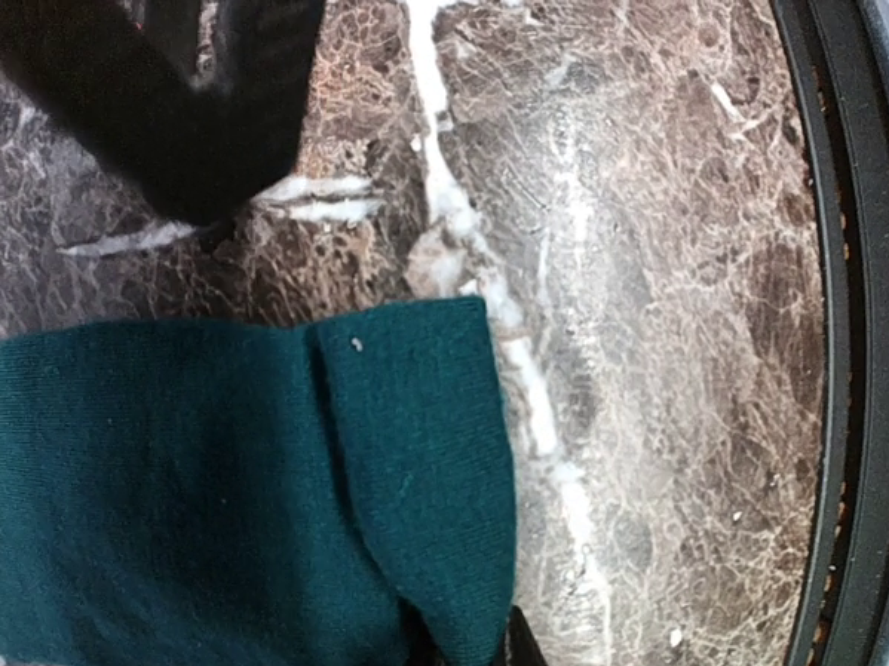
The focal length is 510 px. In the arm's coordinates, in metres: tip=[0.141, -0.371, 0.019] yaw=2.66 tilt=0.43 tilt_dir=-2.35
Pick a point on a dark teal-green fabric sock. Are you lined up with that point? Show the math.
Dark teal-green fabric sock: pixel (235, 497)
Where the gripper would land: (473, 623)
Error right in the picture ≈ -0.045 m
Error up in the picture ≈ 0.025 m
Picture right, in the arm's axes = (cos(yaw), sin(yaw)) = (cos(2.66), sin(2.66)) = (-0.886, 0.463)
Picture up, in the arm's axes = (-sin(yaw), cos(yaw)) = (-0.463, -0.886)
Move = error right · picture right + error up · picture up = -0.045 · (-0.886, 0.463) + 0.025 · (-0.463, -0.886) = (0.028, -0.043) m
New position = tip + move = (0.141, -0.371) + (0.028, -0.043) = (0.169, -0.414) m
Length of the move = √(0.028² + (-0.043)²) = 0.051 m
Lined up (within 0.02 m)? 0.051 ≥ 0.02, so no
